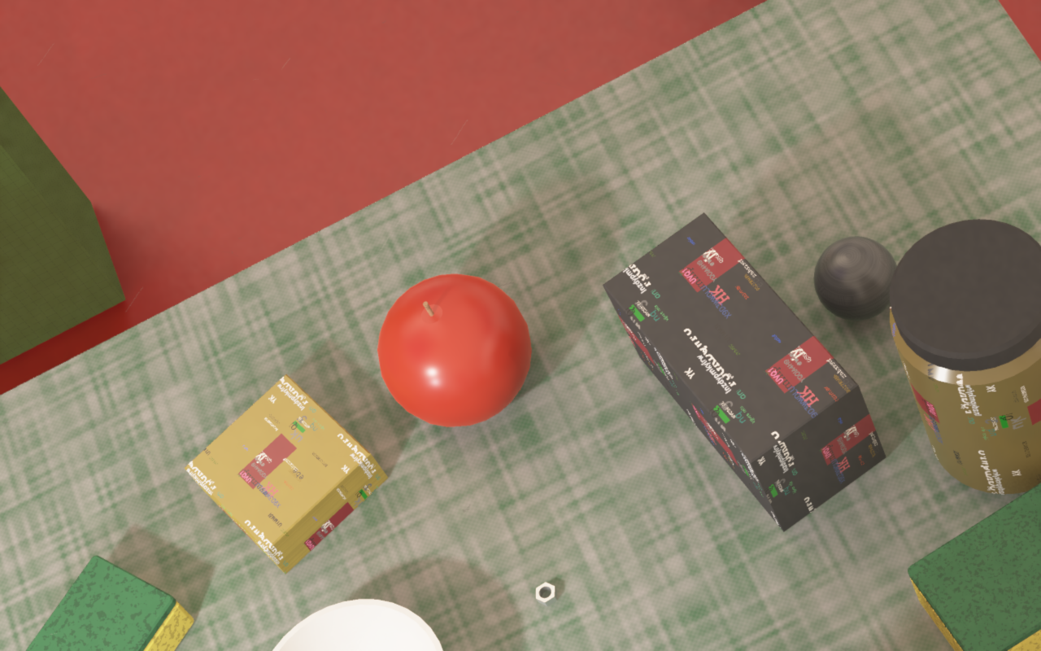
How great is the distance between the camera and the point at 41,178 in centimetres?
234.7

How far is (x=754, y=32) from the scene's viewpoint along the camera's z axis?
143.5cm

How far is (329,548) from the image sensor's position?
52.91 inches

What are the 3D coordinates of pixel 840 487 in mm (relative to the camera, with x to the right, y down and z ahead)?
(157, 79, 1269)

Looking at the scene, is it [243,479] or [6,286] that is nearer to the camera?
[243,479]

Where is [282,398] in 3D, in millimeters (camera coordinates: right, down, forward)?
(-126, 38, 1367)

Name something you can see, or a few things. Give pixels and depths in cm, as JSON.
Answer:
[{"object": "box", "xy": [286, 473], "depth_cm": 134.1}, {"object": "ball", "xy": [855, 277], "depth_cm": 128.6}]

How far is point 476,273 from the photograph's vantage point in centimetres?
140.7

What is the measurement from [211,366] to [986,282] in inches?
18.50

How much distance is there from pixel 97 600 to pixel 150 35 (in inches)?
54.28

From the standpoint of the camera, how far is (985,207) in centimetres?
133.2

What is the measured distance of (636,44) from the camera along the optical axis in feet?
7.993

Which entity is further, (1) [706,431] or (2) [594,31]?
(2) [594,31]

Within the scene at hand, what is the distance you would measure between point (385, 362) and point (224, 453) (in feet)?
0.350

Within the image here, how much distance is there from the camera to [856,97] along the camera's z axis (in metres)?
1.392

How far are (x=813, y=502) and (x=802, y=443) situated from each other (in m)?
0.054

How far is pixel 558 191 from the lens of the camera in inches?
55.87

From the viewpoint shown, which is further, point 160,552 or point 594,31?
point 594,31
